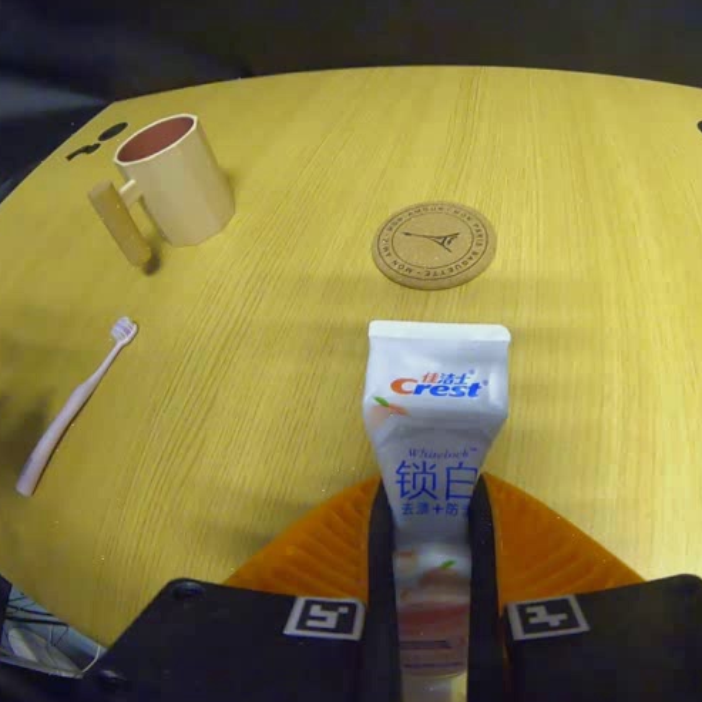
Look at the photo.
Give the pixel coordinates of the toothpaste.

<436, 399>

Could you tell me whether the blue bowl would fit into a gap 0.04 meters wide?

Not in the image.

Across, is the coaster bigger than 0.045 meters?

Yes.

